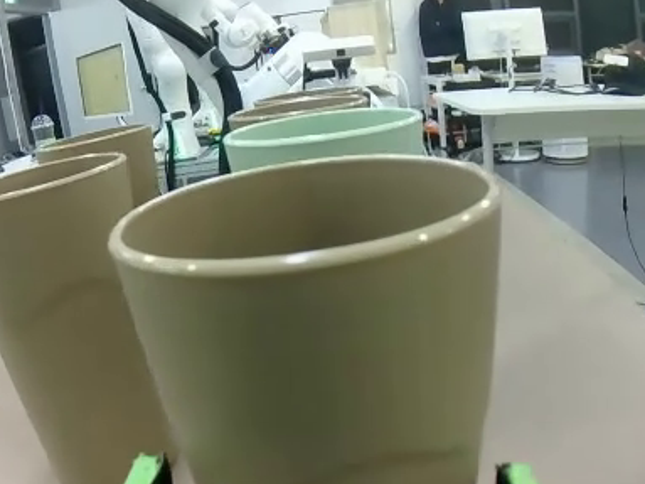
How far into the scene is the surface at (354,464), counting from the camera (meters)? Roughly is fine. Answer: Around 0.11 m
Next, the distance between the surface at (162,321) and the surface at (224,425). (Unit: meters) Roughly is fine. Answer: Around 0.02 m
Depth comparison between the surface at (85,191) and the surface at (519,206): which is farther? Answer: The surface at (519,206)
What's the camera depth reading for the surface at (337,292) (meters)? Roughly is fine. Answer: Around 0.09 m
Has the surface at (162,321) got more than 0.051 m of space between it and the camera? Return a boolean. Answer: True
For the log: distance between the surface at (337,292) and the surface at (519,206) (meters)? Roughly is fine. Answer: Around 0.62 m
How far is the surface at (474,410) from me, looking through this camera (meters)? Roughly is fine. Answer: Around 0.12 m
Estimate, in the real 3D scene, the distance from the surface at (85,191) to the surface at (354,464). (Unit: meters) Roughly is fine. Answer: Around 0.17 m
